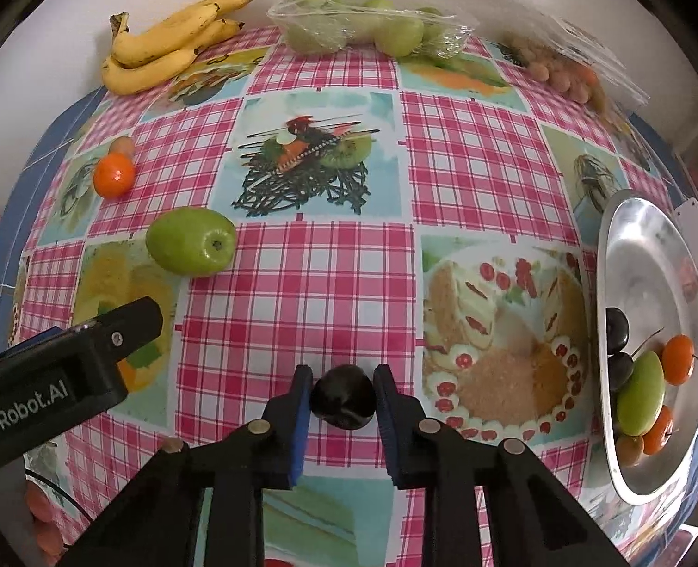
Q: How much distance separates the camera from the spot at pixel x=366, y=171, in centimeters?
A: 15.9 cm
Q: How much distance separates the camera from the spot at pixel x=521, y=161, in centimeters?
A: 16.2 cm
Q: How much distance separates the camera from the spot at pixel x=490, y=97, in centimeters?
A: 18.2 cm
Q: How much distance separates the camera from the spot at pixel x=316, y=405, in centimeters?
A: 10.5 cm
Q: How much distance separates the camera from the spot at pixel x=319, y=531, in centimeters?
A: 10.0 cm
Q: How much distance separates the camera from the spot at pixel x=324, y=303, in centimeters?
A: 13.6 cm
